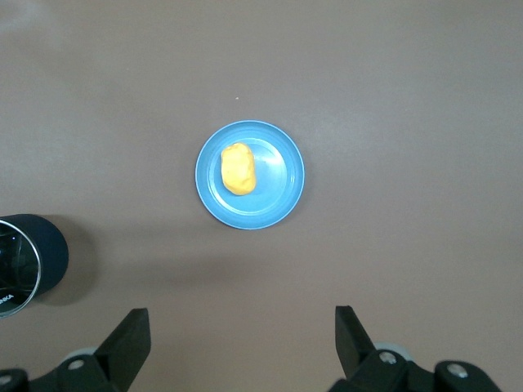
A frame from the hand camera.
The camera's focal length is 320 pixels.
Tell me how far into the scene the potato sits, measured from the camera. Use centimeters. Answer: 54.0 cm
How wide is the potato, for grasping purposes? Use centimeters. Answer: 5.8 cm
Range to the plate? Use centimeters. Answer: 58.3 cm
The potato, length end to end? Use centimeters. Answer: 8.9 cm
